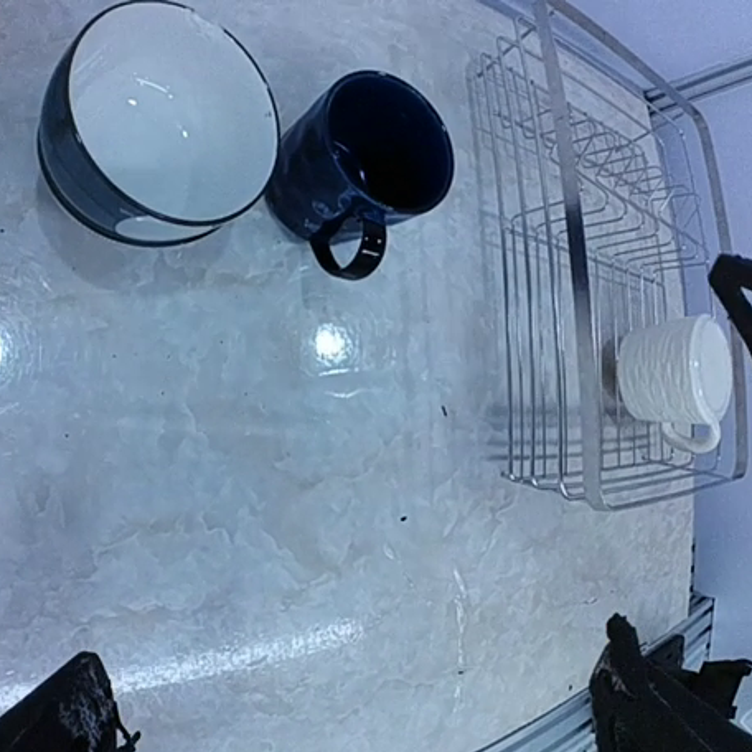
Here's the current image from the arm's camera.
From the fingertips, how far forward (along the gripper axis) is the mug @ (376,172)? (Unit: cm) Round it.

33

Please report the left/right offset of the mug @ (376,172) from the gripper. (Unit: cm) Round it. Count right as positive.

+2

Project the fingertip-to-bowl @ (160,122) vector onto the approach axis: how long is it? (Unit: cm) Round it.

24

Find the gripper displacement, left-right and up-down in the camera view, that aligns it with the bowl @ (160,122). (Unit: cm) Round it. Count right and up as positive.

(-9, +10)

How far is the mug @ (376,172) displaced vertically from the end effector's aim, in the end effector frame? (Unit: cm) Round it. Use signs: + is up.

+6

